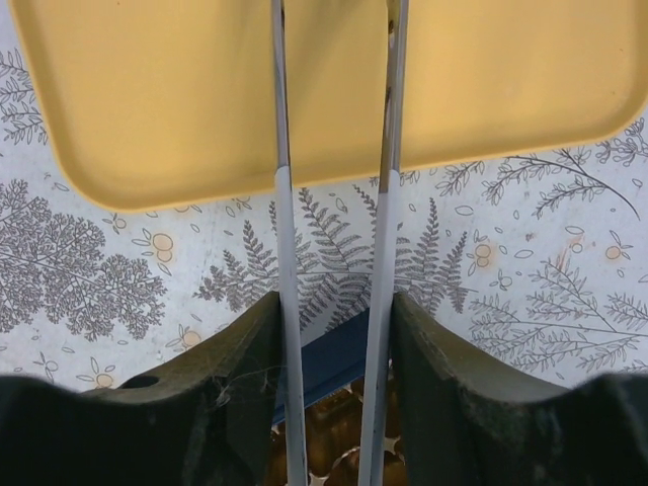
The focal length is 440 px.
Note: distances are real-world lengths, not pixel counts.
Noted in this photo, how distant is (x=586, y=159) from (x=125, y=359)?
29.1 cm

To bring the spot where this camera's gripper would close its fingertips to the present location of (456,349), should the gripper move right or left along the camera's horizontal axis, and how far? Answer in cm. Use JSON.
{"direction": "right", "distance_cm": 2.4}

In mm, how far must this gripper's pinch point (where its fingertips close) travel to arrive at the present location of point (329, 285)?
105

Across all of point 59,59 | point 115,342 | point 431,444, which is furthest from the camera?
point 115,342

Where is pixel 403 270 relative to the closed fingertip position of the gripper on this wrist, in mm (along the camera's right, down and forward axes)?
(42, -4, 104)

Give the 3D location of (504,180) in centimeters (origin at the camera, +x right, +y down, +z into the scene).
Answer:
(10.1, -3.5, 24.1)

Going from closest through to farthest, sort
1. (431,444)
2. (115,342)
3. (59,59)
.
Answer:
1. (431,444)
2. (59,59)
3. (115,342)

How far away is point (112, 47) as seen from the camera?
0.728 ft

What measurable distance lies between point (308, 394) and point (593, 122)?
207 millimetres

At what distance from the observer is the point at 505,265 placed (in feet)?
0.829

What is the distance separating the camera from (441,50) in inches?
8.79

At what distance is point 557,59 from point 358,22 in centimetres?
10.5

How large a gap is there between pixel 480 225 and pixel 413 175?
49 mm

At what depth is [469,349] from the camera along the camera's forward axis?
9.2 centimetres

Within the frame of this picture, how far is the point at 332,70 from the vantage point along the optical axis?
0.739 feet

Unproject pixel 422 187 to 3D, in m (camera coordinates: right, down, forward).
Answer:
(0.055, -0.031, 0.242)

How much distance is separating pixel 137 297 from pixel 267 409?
0.573ft

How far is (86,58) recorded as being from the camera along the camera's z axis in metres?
0.223

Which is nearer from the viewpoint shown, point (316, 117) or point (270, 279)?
point (316, 117)

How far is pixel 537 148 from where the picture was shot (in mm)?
222

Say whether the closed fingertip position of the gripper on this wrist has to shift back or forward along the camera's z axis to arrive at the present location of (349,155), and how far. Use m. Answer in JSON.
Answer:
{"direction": "forward", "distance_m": 0.086}

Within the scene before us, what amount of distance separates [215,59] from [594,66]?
7.78 inches

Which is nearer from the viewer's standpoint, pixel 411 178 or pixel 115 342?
pixel 411 178

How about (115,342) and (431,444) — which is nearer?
(431,444)

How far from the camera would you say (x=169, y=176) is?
23.6 cm

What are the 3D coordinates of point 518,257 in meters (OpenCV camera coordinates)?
(0.114, 0.009, 0.252)

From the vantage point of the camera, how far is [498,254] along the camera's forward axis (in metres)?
0.251
